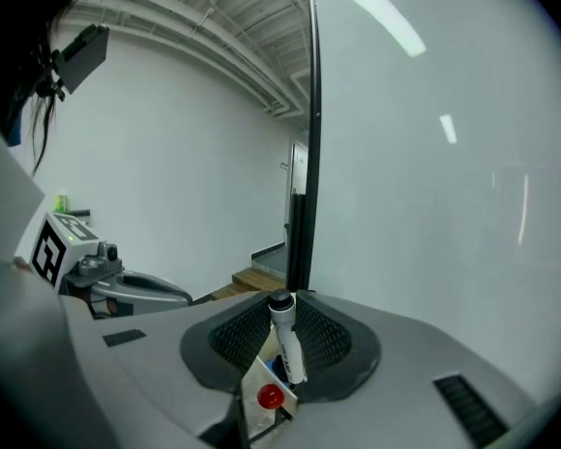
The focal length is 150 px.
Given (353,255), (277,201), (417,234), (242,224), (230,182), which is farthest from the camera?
(277,201)

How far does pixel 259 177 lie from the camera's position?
200.9 centimetres

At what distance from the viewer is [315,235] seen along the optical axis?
19.3 centimetres

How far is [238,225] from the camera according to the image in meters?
1.809

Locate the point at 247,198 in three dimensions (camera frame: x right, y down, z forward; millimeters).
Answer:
(-439, -335, 1874)

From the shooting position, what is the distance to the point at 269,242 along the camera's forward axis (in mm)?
2407

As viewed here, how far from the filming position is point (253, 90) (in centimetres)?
146.7

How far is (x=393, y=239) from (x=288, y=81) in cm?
232.1

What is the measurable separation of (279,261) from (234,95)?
2.332 m

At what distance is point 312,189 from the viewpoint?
19.2 cm

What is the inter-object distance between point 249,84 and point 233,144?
85.1 cm

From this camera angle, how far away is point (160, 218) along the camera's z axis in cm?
104.2

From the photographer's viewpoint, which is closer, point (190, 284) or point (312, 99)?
point (312, 99)

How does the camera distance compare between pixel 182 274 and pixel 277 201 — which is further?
pixel 277 201

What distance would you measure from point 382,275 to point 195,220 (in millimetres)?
1530

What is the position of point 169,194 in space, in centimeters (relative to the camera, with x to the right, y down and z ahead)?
(-96.6, -25.7, 108.5)

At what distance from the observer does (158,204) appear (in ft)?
3.325

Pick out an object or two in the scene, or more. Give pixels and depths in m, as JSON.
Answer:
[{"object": "white marker", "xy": [284, 344], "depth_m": 0.098}]
